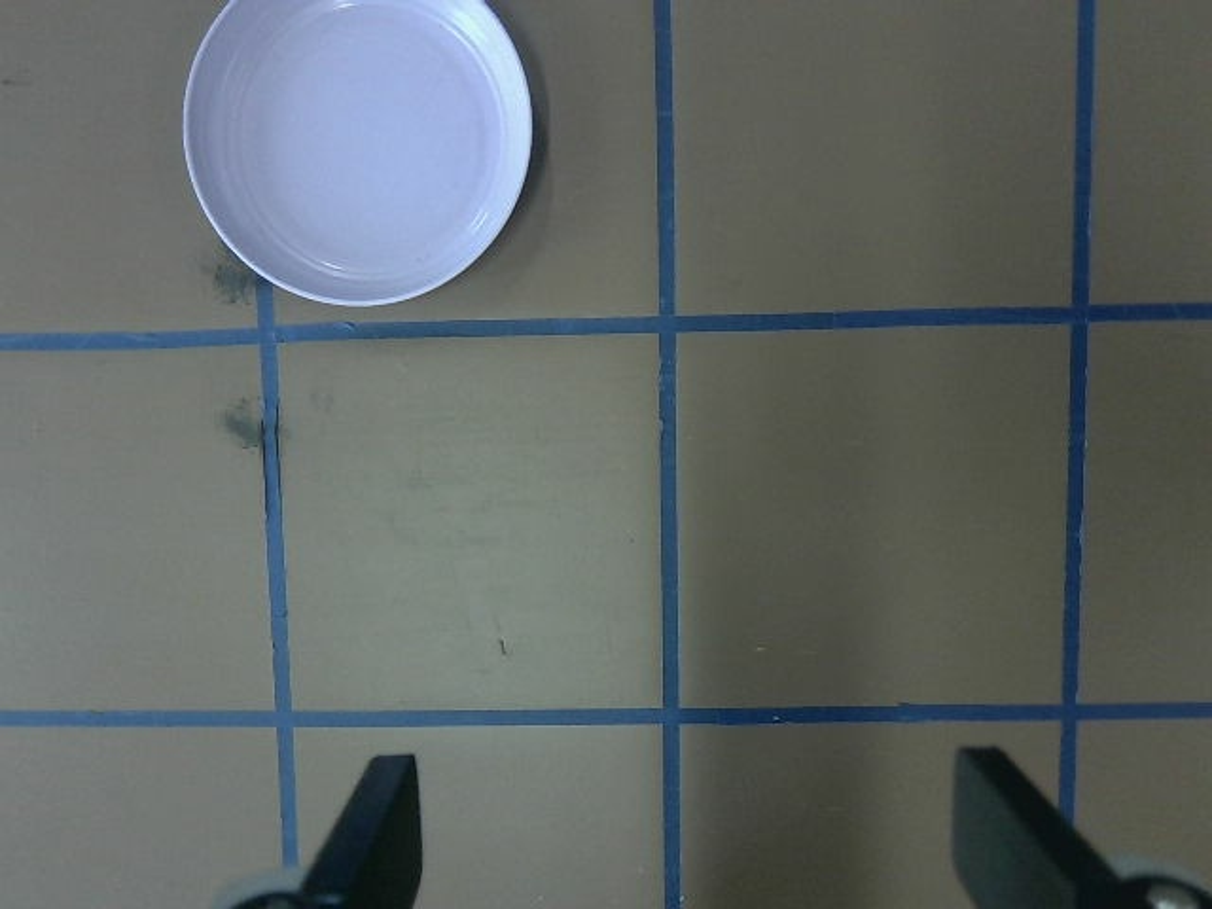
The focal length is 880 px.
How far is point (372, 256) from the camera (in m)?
0.52
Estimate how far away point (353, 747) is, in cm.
54.2
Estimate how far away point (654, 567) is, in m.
0.53
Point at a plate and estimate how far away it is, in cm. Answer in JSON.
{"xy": [360, 127], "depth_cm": 51.1}
